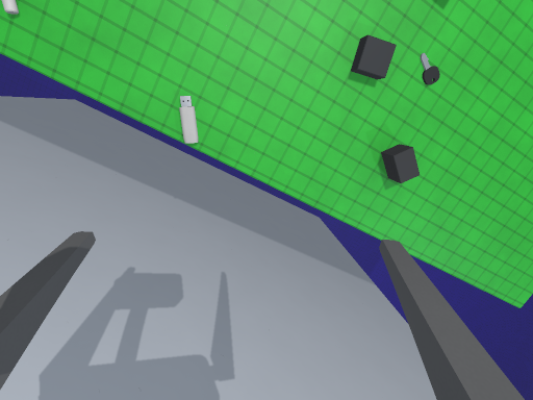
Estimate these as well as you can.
**Question:** how far from the block at [373, 57] are the gripper tips right now
Measure in centimeters.
**Answer:** 31.6

**Question:** Does the key lie on the left-hand or right-hand side of the gripper?
**Answer:** right

**Question:** If you want to line up with the plug, is it a left or a right move?
**Answer:** left

**Question:** Distance of the block at [400, 163] from the gripper fingertips in centimeters?
**Answer:** 31.8

**Question:** left shift needed to align gripper with point [428, 206]? Return a boolean.
**Answer:** False

**Question:** How far must the jaws travel forward to reach the level of point [240, 64] in centimeters?
**Answer:** 28.4

**Question:** How much reach is still needed along the approach axis to get level with the key in centimeters?
**Answer:** 31.1

**Question:** Verify: TCP axis passes within 1 centimeter of point [240, 64]. Return a boolean.
**Answer:** False

